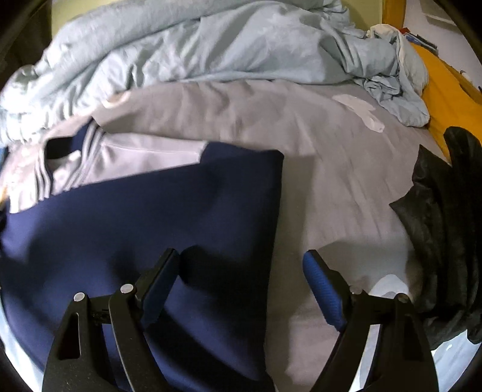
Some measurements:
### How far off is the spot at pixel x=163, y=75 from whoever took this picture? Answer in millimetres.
250

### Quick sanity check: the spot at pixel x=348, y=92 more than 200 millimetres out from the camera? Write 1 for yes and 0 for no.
1

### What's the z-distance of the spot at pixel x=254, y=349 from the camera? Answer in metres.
0.083

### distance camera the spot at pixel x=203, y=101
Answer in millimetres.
235

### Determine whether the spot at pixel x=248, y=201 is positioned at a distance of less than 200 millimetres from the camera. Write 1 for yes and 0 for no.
1

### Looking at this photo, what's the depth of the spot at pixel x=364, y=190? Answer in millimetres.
155

